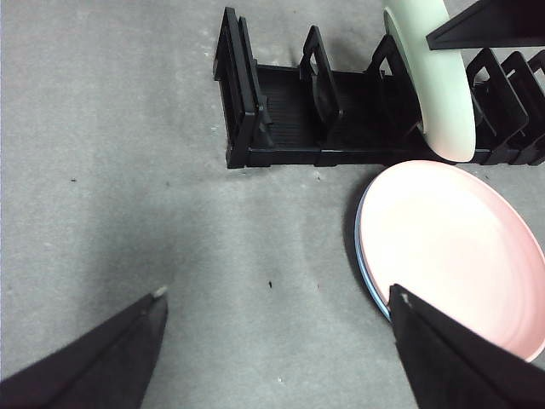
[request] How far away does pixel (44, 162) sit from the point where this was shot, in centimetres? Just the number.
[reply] 31.6
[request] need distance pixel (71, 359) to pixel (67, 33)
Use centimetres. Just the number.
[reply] 39.5
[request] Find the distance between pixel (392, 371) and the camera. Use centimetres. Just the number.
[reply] 32.1
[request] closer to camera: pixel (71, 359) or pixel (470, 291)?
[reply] pixel (71, 359)
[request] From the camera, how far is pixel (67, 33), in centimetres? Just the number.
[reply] 38.0
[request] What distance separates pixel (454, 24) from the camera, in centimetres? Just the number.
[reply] 28.3
